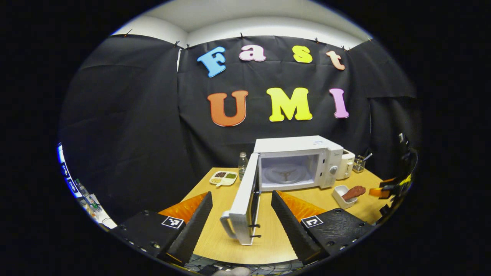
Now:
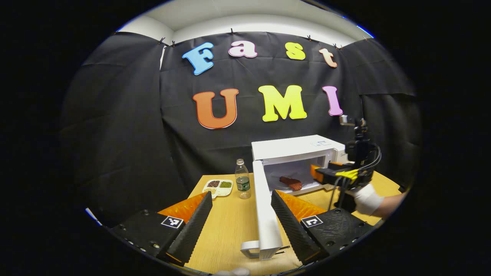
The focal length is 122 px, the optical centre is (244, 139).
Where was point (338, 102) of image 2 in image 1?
[344, 104]
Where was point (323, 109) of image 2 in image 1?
[329, 111]
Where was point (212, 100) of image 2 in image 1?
[224, 100]
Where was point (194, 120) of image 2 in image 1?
[208, 118]
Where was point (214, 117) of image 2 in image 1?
[226, 115]
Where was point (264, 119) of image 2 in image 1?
[270, 119]
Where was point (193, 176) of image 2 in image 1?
[204, 167]
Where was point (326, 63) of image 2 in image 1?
[333, 65]
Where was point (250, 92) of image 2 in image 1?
[259, 94]
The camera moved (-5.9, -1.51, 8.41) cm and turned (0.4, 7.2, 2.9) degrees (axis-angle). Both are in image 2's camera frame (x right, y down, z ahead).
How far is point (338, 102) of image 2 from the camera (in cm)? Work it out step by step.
Same point in image 1: (344, 104)
Lens distortion: too large to triangulate
Estimated depth ≈ 77.8 cm
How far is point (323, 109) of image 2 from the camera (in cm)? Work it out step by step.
Same point in image 1: (329, 111)
Lens distortion: too large to triangulate
Estimated depth ≈ 80.8 cm
